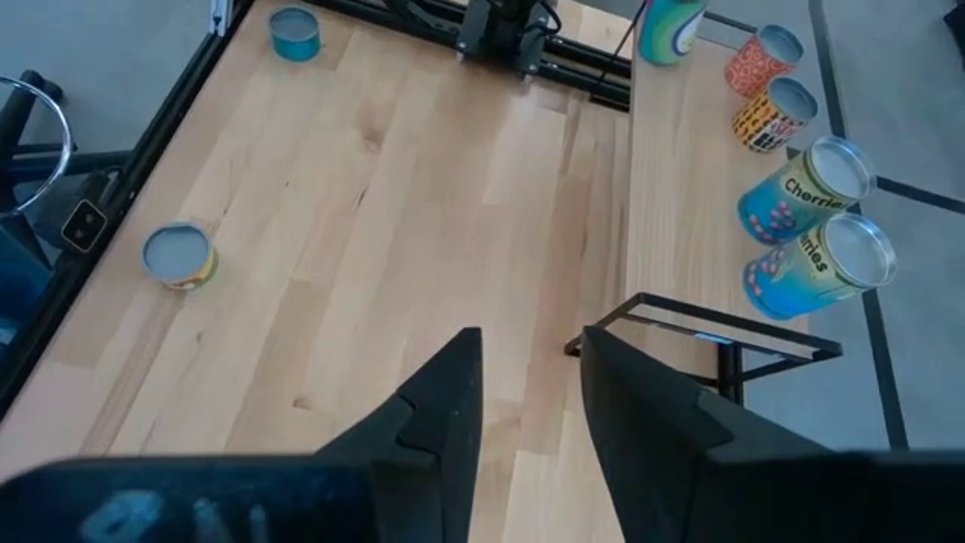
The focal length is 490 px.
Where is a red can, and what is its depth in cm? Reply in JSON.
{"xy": [769, 55], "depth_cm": 54.6}
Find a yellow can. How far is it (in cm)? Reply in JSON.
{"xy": [178, 254], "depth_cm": 49.4}
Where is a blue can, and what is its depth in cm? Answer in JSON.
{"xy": [293, 23], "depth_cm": 63.8}
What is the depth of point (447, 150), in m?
0.649
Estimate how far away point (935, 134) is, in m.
2.442
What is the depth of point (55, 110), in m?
1.254
